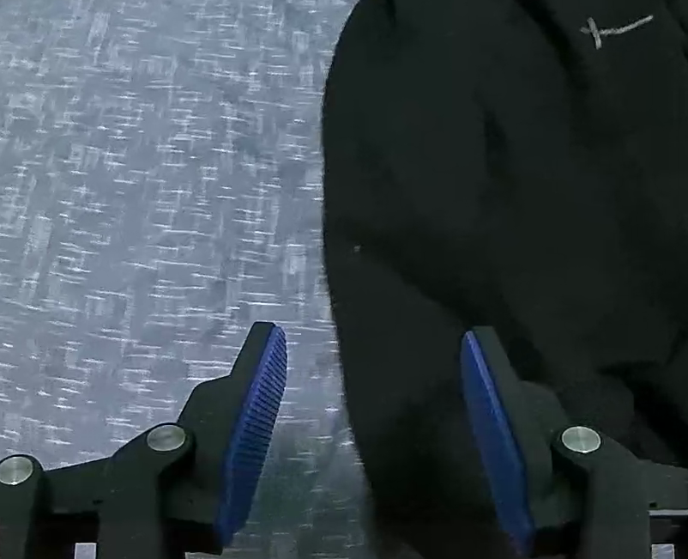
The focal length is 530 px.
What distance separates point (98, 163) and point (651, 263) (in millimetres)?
329

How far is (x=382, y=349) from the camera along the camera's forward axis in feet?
0.845

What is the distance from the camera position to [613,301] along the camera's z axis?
27.8 centimetres

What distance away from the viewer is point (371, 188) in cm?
28.0

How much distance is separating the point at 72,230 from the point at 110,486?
22.0cm

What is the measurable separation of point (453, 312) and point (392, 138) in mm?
102

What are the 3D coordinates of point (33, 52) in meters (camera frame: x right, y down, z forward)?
(-0.206, -0.138, 0.281)

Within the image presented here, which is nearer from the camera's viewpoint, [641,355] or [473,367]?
[473,367]

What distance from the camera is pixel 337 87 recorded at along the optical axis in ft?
1.008

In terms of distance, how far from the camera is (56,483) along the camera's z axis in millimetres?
71

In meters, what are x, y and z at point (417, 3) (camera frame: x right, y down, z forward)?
(0.049, -0.185, 0.321)

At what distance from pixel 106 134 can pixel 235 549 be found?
0.752 ft

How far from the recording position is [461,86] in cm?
30.3

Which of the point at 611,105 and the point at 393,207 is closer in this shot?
the point at 393,207

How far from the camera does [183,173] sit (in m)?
0.280

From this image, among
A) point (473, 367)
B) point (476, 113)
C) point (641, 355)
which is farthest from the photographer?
point (476, 113)

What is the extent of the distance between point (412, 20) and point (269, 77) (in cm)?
10.2

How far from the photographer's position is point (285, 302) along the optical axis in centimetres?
27.0

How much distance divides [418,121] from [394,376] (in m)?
0.143

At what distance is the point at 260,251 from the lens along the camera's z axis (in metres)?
0.277

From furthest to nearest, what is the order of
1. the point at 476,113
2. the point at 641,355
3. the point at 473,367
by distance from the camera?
the point at 476,113 > the point at 641,355 > the point at 473,367

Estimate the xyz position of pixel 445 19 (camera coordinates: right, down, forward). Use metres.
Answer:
(0.067, -0.171, 0.317)

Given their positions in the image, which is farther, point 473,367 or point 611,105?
point 611,105
